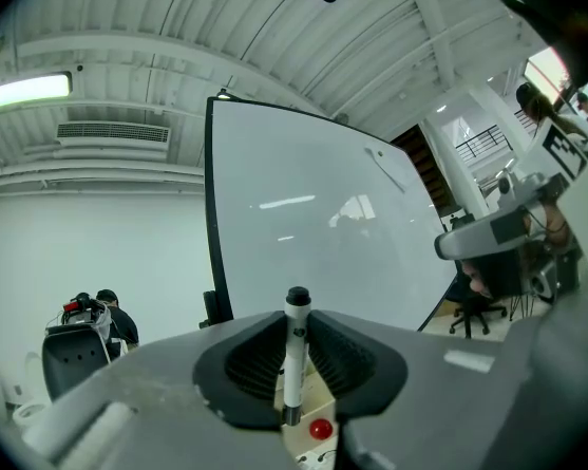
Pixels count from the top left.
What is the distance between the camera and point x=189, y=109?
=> around 112.5 centimeters
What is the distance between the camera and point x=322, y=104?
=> around 146.7 centimeters
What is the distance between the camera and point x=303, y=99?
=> around 125.6 centimeters
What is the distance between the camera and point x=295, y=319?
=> around 10.0 centimeters
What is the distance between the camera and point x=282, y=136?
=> around 42.8 centimeters
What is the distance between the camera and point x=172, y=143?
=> around 140.3 centimeters
